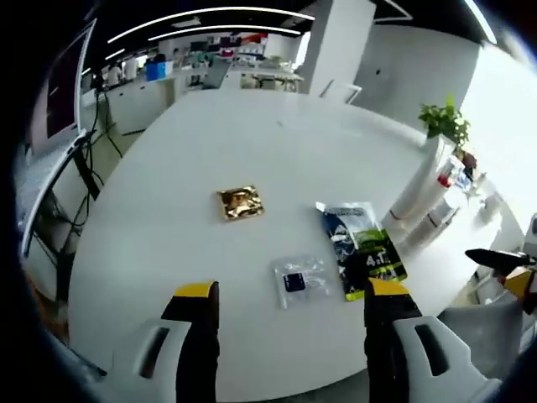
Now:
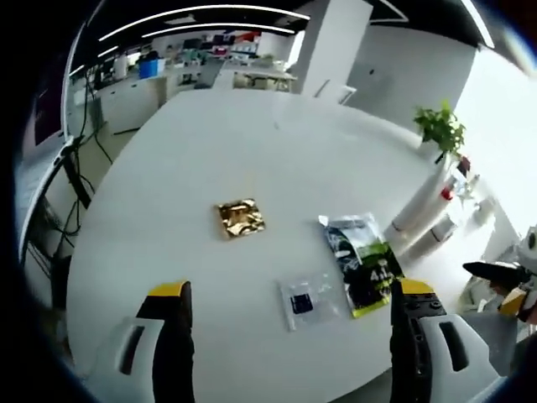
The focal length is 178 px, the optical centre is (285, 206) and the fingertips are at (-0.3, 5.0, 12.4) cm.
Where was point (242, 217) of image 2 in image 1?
[242, 202]
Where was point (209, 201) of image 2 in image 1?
[211, 188]
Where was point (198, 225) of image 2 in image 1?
[199, 211]
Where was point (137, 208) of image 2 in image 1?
[144, 196]
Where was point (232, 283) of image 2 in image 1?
[228, 262]
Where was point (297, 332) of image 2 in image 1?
[289, 310]
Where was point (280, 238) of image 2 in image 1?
[278, 222]
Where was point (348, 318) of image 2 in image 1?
[342, 300]
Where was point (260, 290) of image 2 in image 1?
[256, 271]
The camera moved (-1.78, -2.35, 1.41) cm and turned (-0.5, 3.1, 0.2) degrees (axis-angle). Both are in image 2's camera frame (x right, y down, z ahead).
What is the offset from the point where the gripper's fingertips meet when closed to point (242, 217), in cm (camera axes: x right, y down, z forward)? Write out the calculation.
Match in image 1: (242, 202)
Lens distortion: small
Corrected for the turn = (242, 202) rotated by (0.5, -3.1, -0.2) degrees = (232, 201)
Disparity in y = 201 − 217 = -16 px
Pixels from centre = 201 − 206 = -5 px
Depth = (focal length × move down − pixels from centre × move ahead) / disparity = (178 × (-2.35) − (-5) × 1.41) / (-16) = (-418.3 − (-7.05)) / (-16) = -411.25 / (-16) = 25.7 cm
Right of the camera ≈ -6.4 cm
Down from the camera ≈ 1.7 cm
Offset = (right, down, depth) − fingertips = (-6.4, 1.7, 25.7) − (-0.3, 5.0, 12.4) = (-6.1, -3.3, 13.3) cm
Is that point where the fingertips would close? no
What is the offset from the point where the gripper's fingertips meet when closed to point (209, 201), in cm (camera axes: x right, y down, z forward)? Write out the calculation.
Match in image 1: (211, 188)
Lens distortion: too large to triangulate
Estimated depth ≈ 25.5 cm
Right of the camera ≈ -11.7 cm
Down from the camera ≈ -0.7 cm
Offset = (right, down, depth) − fingertips = (-11.7, -0.7, 25.5) − (-0.3, 5.0, 12.4) = (-11.4, -5.7, 13.1) cm
Is that point where the fingertips would close? no
